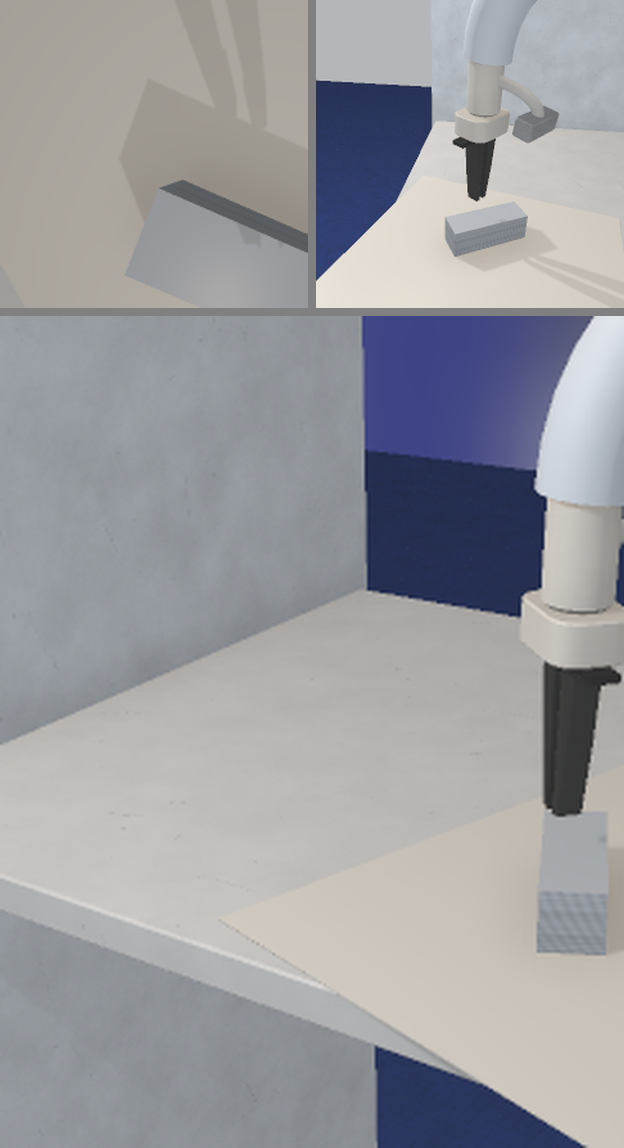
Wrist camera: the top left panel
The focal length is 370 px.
Judging from the image, how far is the block at pixel x=270, y=276 from point x=223, y=66?
(1) 0.199 meters
(2) 0.104 meters
Answer: 2
Estimate the distance between the camera and the block at pixel x=270, y=276.
(1) 0.144 meters
(2) 0.099 meters
(3) 0.068 meters
Answer: 1
Please tell me whether point x=78, y=13 or point x=289, y=200 is farther from the camera.
(1) point x=289, y=200
(2) point x=78, y=13
Answer: 2
So how much further back is point x=21, y=188 than point x=223, y=66, then?
(1) 0.016 meters
(2) 0.008 meters
(3) 0.035 meters
Answer: 3
camera to point x=101, y=197 distance pls
(1) 0.211 meters
(2) 0.102 meters
(3) 0.147 meters
(4) 0.071 meters
Answer: 1
